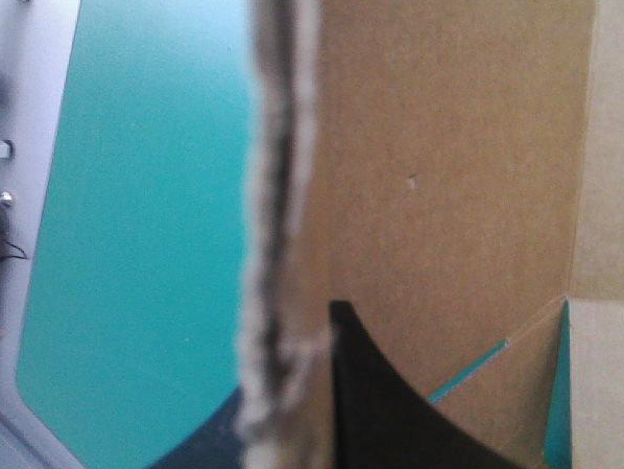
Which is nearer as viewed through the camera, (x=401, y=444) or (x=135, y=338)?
(x=401, y=444)

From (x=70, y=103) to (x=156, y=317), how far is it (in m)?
0.23

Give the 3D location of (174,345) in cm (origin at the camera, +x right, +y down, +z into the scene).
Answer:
(-12.5, 10.0, 48.0)

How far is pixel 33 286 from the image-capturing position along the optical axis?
22.88 inches

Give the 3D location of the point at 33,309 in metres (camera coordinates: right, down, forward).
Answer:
(-0.309, 0.083, 0.587)

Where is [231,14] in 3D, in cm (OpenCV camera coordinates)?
(-6.2, -17.0, 39.2)

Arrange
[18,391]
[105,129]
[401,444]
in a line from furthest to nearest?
[18,391], [105,129], [401,444]

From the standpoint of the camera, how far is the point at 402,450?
2.55 inches

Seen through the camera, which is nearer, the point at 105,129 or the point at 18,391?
the point at 105,129

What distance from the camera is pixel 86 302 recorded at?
1.763 feet

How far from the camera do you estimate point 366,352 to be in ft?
0.30

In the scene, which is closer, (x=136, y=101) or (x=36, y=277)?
(x=136, y=101)

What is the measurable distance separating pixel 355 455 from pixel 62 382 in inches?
23.59

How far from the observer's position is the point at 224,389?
0.46 metres

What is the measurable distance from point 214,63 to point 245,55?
0.03 meters

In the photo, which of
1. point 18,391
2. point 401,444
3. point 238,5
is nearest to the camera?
point 401,444

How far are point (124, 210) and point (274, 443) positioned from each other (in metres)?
0.46

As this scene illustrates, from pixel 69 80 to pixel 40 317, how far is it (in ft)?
0.86

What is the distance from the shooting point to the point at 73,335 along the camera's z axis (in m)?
0.56

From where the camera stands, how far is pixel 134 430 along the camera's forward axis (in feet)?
1.73

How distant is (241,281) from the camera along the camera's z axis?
1.406 feet

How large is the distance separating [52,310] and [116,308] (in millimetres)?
103

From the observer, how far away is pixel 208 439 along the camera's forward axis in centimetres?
7.0
